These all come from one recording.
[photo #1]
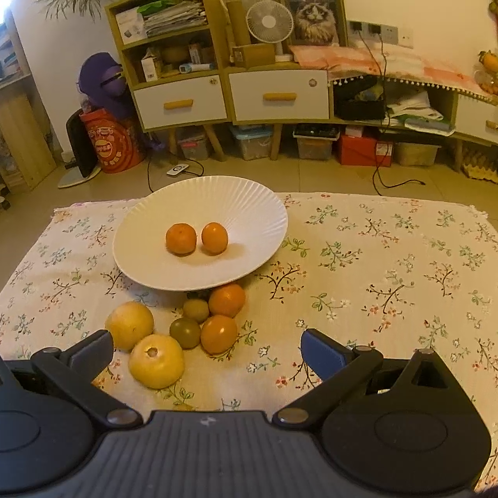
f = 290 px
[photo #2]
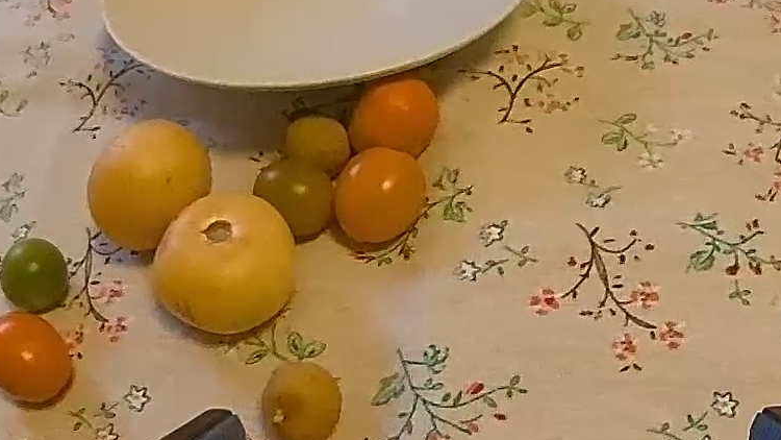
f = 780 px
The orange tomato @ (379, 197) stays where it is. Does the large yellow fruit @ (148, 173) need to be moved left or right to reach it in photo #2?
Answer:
Right.
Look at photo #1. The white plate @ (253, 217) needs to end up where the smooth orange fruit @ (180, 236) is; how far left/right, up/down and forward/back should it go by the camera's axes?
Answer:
Left: 9.0 cm; down: 2.7 cm; back: 1.7 cm.
